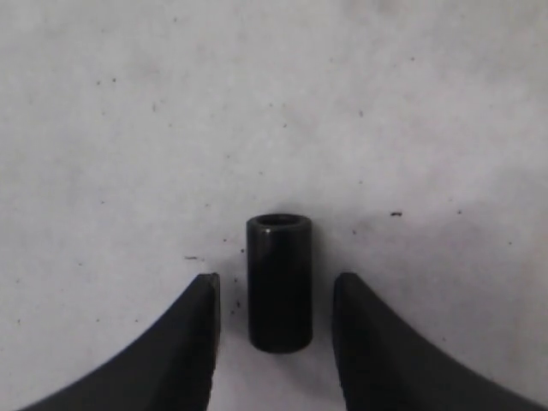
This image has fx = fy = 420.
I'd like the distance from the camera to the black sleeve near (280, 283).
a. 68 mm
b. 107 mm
b
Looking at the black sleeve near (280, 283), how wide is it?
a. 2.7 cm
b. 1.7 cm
b
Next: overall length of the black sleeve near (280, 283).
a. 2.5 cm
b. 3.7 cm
b
